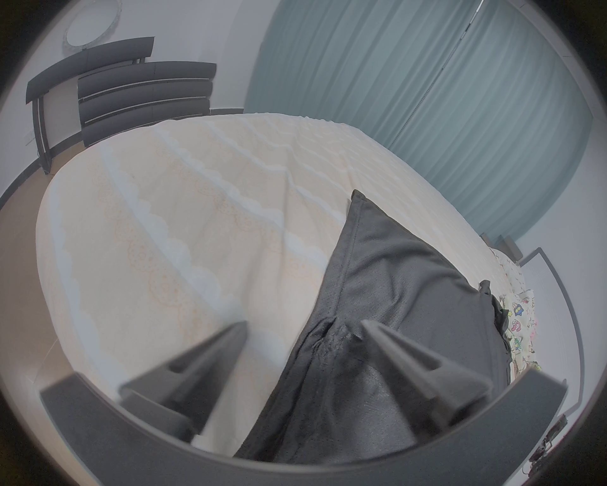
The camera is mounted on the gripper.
Question: Not the pixel distance, the real one: how far is the spot at (x=251, y=117) from the spot at (x=188, y=171)? (Unit: cm) Roughly is fine.
Answer: 25 centimeters

Question: depth from camera for the spot at (x=188, y=171)
(Unit: cm) Roughly is fine.
Answer: 14 centimeters

Question: How far from the camera would you say the spot at (x=243, y=275) is? (Unit: cm) Roughly is fine.
Answer: 10 centimeters

Question: How far is the spot at (x=263, y=230) to the spot at (x=384, y=210)? (Unit: cm) Roughly is fine.
Answer: 22 centimeters

Question: If I'm looking through this camera, how far away is the spot at (x=384, y=210)? (Unit: cm) Roughly is fine.
Answer: 26 centimeters

Question: How do the spot at (x=263, y=230) and the spot at (x=412, y=243) compare, which is closer to the camera?
Answer: the spot at (x=263, y=230)

Question: How far away does the spot at (x=251, y=117) sit from the point where this was shot? (Unit: cm) Roughly is fine.
Answer: 29 centimeters

Question: distance camera the spot at (x=315, y=265)
(Unit: cm) Roughly is fine.
Answer: 13 centimeters

